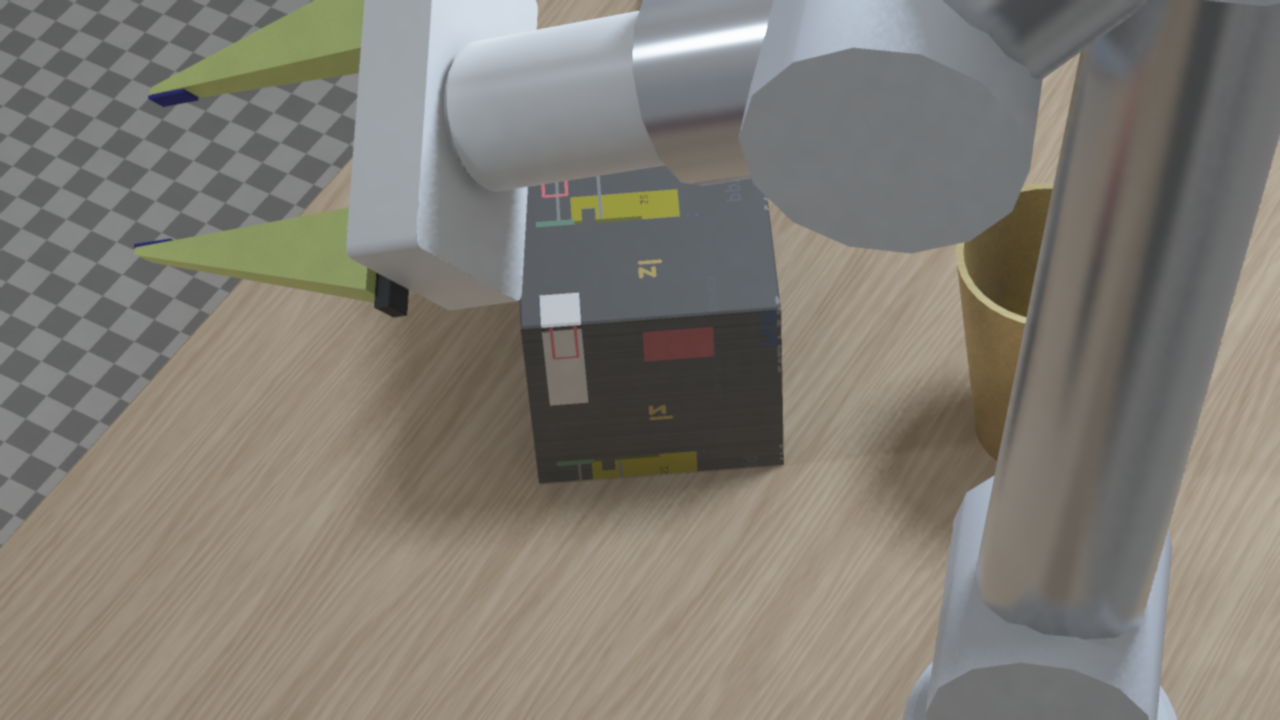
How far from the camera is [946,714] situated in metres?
1.042

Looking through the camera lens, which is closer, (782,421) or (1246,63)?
(1246,63)

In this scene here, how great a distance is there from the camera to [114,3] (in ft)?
8.291

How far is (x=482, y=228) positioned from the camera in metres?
0.901

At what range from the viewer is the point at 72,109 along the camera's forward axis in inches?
96.35

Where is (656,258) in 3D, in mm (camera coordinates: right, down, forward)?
(7, -40, 1191)

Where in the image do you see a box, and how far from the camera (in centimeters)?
[650,327], 117.5 centimeters

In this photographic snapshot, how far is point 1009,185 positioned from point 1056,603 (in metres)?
0.233

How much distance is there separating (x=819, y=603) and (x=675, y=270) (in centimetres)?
14.6

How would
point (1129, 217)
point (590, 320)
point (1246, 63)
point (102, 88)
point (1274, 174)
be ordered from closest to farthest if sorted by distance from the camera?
point (1246, 63) < point (1129, 217) < point (590, 320) < point (1274, 174) < point (102, 88)

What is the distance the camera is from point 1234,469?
4.052 ft

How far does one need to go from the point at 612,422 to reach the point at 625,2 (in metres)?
0.291

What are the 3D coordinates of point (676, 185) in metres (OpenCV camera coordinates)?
(0.015, -0.071, 1.216)

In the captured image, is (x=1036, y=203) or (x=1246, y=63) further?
(x=1036, y=203)

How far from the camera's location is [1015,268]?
48.16 inches

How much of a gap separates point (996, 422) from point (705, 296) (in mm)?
136

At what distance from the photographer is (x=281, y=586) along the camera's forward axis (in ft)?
4.001

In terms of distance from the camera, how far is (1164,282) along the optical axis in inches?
34.41
